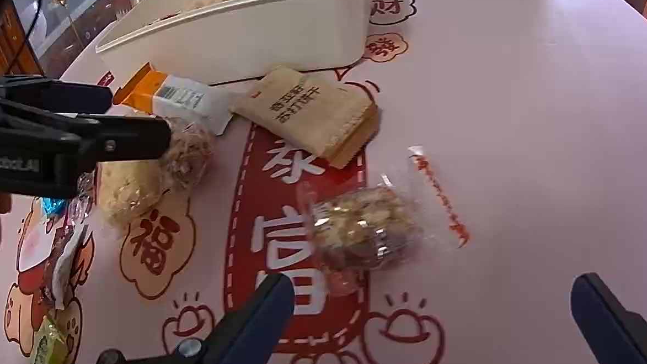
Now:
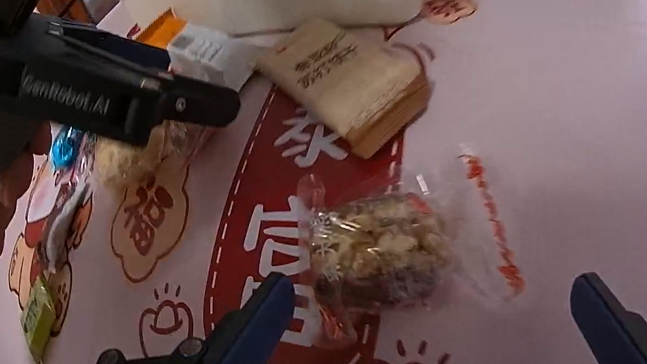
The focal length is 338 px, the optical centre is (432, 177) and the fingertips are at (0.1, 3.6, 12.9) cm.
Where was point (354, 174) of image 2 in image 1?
[332, 182]
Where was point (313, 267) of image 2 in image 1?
[316, 247]
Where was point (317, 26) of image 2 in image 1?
[283, 73]
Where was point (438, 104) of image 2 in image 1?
[387, 125]
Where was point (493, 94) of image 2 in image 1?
[429, 111]
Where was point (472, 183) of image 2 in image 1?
[422, 173]
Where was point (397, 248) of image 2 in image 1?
[377, 219]
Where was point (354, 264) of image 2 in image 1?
[349, 234]
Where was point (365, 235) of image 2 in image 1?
[353, 215]
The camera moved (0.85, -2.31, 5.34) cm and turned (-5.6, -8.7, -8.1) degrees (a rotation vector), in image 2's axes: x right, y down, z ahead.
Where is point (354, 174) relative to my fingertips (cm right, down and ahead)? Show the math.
In image 1: (332, 182)
Lens distortion: small
Corrected for the turn = (332, 182) rotated by (5.6, 8.7, 8.1) degrees = (388, 139)
Disparity in y = 139 - 174 = -35 px
Pixels from centre = 139 - 177 = -38 px
Depth = (focal length · move down - pixels from centre · move ahead) / disparity = (338 · (-2.31) - (-38) · 5.34) / (-35) = (-780.78 - (-202.92)) / (-35) = -577.86 / (-35) = 16.5 cm
Right of the camera = (x - centre x) · depth / focal length = (354 - 432) · 16.5 / 338 = -3.8 cm
Down from the camera = (y - centre y) · depth / focal length = (174 - 177) · 16.5 / 338 = -0.1 cm
From the fingertips = (right, down, depth) - fingertips = (-3.8, -0.1, 16.5) - (0.1, 3.6, 12.9) = (-3.9, -3.7, 3.6) cm
Is that point where the fingertips would close? no
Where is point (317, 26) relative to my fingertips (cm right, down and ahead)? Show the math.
In image 1: (283, 73)
Lens distortion: too large to triangulate
Depth by eye ≈ 21.4 cm
Right of the camera ≈ -8.2 cm
Down from the camera ≈ -10.8 cm
From the fingertips = (right, down, depth) - fingertips = (-8.2, -10.8, 21.4) - (0.1, 3.6, 12.9) = (-8.3, -14.4, 8.5) cm
Is that point where the fingertips would close? no
